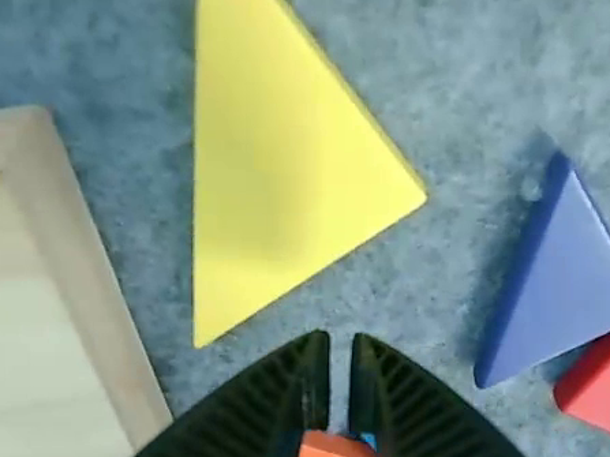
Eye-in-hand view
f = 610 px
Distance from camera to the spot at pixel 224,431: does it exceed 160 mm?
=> nope
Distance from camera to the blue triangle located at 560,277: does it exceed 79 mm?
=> yep
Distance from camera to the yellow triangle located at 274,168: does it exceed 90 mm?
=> yep
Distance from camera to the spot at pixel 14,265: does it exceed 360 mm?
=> nope
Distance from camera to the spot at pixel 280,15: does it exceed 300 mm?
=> nope
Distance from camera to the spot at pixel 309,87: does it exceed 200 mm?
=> nope
